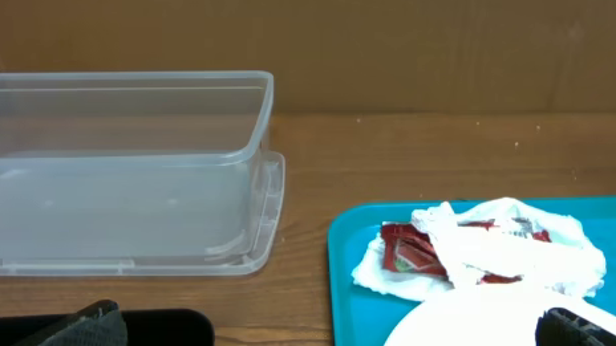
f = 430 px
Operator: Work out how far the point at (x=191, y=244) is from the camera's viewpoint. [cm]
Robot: 36.2 centimeters
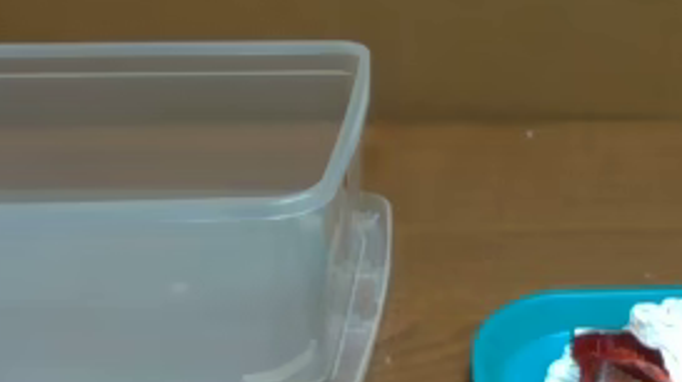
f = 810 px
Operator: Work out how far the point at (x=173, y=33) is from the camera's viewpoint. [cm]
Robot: 62.2 centimeters
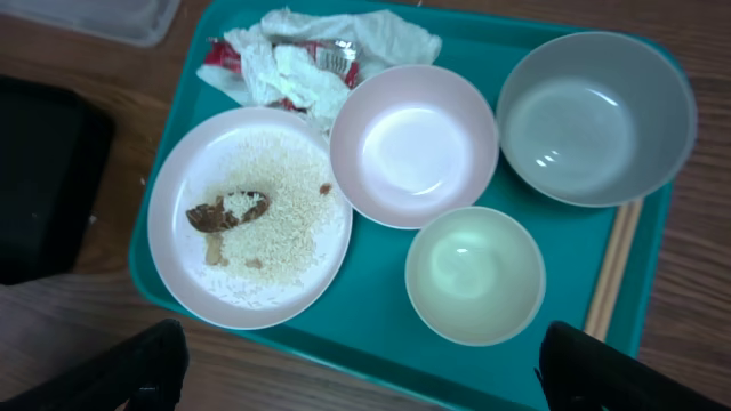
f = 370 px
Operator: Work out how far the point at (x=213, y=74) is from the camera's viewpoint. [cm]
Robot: 34.0 centimeters
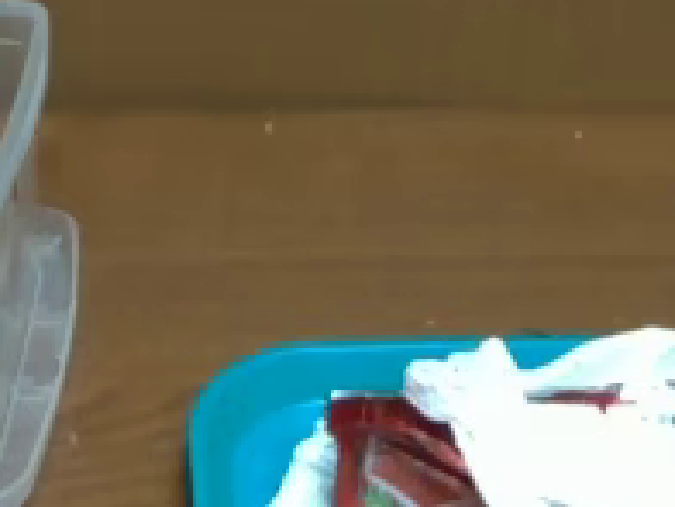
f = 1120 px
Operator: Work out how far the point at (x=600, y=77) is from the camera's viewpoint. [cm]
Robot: 63.5 centimeters
